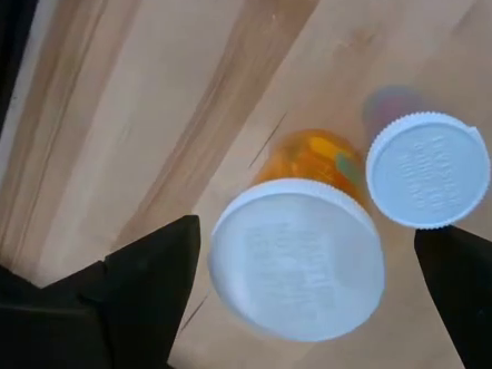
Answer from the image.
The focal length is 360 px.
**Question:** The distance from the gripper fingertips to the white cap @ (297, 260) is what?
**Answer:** 17mm

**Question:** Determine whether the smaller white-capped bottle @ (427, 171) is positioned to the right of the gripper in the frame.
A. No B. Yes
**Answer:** B

